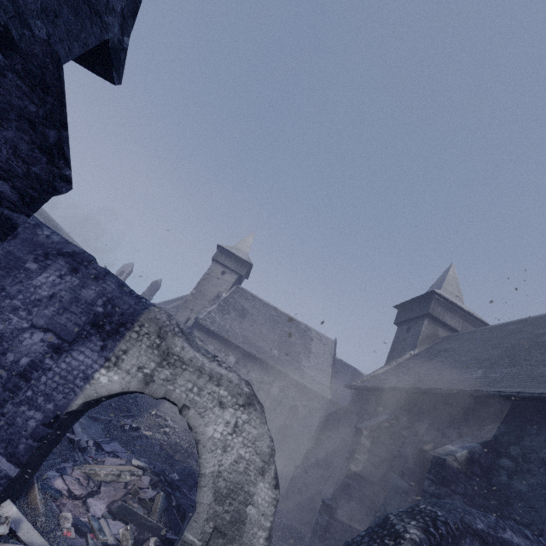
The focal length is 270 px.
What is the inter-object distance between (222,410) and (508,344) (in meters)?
12.1

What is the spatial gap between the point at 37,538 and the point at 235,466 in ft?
10.7

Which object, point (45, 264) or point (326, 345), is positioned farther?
point (326, 345)

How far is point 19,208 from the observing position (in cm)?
364

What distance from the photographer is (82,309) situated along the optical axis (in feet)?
18.6

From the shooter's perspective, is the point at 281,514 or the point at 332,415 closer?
the point at 281,514

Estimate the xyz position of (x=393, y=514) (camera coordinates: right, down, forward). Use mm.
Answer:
(1964, 3921, 4441)

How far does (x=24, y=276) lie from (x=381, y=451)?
12.9 m

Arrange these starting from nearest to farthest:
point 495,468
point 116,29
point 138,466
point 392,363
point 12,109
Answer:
point 12,109, point 116,29, point 495,468, point 138,466, point 392,363

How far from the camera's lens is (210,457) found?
484cm

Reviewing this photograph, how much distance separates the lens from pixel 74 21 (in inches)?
150

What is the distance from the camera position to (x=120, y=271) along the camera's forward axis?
4631 cm

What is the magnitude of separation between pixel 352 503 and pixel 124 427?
9.54 meters

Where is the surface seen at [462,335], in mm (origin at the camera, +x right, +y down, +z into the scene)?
(11071, 3657, 15922)

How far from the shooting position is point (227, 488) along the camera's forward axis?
184 inches

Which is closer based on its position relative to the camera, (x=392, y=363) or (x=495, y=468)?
(x=495, y=468)

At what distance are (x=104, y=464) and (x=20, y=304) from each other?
18.0 feet

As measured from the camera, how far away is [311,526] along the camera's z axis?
12.7 metres

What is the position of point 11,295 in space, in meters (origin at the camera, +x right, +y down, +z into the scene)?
(-5.34, 0.46, 5.57)

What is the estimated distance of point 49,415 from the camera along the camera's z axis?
4.85 m

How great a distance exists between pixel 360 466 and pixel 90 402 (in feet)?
32.6

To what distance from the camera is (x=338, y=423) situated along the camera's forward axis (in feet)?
49.6

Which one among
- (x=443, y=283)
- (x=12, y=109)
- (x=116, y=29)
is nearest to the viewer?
(x=12, y=109)
